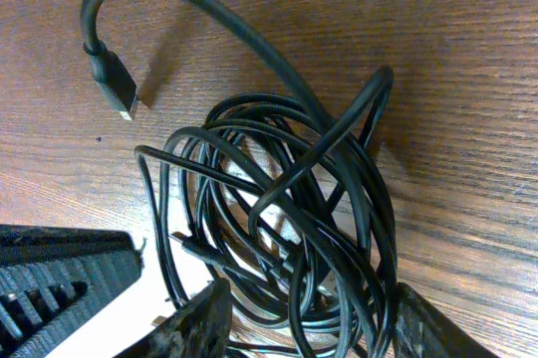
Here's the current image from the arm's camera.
- lateral correction for the plug at (118, 86): left
- the plug at (118, 86) distance along gripper axis: 7.6 centimeters
